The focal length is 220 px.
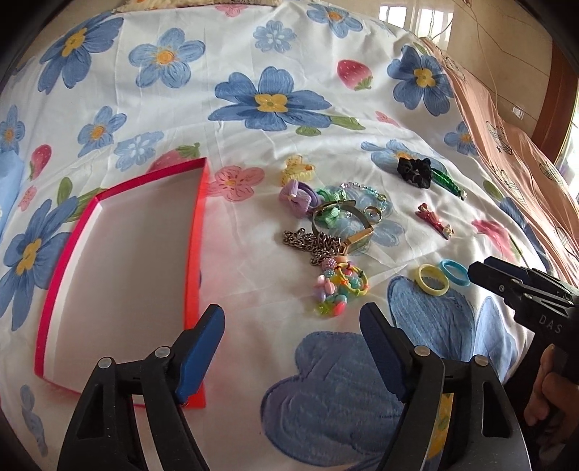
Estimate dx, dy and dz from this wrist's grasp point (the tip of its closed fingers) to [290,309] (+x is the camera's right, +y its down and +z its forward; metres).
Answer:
(-0.002, 0.012, 0.036)

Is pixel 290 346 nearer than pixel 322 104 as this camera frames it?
Yes

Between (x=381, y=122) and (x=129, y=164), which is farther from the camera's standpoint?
(x=381, y=122)

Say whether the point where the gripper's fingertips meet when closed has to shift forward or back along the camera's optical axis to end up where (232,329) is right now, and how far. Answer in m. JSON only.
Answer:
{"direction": "forward", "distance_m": 0.023}

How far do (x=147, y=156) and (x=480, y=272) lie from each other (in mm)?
514

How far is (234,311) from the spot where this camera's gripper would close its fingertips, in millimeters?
58

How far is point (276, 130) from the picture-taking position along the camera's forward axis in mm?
375

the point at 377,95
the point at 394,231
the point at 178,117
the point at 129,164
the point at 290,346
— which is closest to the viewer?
the point at 290,346

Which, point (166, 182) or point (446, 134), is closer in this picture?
point (166, 182)

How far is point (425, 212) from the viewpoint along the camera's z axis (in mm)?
253

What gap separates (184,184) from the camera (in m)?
0.27

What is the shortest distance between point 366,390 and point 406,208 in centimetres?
23.0

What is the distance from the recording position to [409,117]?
53.3 centimetres

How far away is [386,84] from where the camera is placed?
0.51 m

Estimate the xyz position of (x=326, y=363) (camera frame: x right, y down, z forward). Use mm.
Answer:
(22, 76, 133)

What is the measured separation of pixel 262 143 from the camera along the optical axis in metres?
0.33

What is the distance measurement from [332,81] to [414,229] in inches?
20.05

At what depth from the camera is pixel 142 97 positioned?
0.34 m

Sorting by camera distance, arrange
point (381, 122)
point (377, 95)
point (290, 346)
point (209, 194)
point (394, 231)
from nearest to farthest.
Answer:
point (290, 346)
point (394, 231)
point (209, 194)
point (381, 122)
point (377, 95)

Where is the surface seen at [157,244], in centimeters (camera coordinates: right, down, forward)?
(-14.7, -0.4, 20.9)

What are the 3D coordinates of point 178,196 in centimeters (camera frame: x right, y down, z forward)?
(-14.9, -6.7, 25.8)

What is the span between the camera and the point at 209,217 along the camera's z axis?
237 millimetres

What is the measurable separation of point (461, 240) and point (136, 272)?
0.38m

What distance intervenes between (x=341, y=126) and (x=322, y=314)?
408 millimetres

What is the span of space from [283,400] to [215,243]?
157 millimetres

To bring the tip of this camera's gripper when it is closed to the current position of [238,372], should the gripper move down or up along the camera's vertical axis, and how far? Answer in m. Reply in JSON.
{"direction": "down", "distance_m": 0.050}

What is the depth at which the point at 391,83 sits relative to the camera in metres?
0.51
